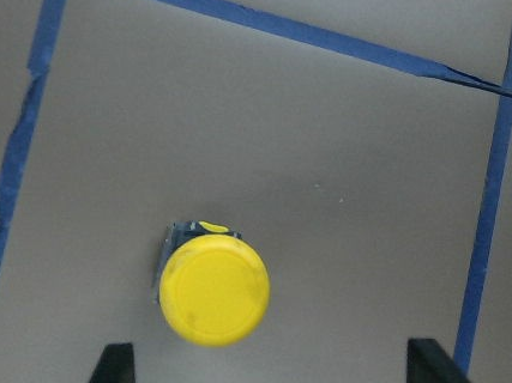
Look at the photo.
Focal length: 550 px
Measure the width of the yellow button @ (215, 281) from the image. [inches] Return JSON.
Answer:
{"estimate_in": 1.5}
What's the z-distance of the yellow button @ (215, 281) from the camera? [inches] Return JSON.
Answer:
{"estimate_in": 7.4}
